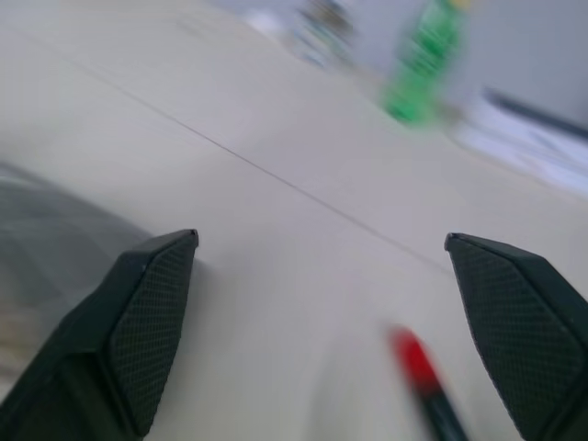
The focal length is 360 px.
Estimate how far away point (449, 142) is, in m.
0.457
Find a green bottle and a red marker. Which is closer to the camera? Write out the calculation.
Green bottle: at (409, 94), depth ≈ 46.0 cm
Red marker: at (405, 346), depth ≈ 21.1 cm
Comparison: 21.1 < 46.0
Closer: red marker
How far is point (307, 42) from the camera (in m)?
0.540
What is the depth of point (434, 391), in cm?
19.2
